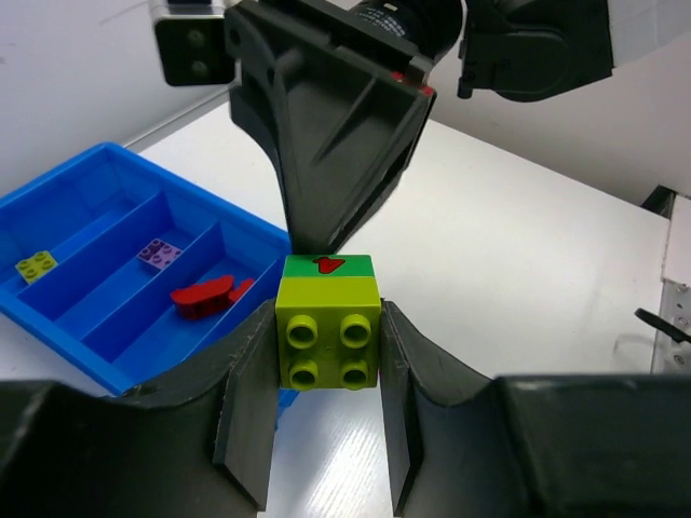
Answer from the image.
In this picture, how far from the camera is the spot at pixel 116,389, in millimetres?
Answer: 306mm
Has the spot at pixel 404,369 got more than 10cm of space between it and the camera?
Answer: No
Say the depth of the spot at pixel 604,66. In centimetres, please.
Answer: 23.0cm
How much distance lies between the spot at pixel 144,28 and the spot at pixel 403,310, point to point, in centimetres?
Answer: 54.1cm
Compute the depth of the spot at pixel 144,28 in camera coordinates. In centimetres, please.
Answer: 60.1cm
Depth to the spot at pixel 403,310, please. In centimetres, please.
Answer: 47.4cm
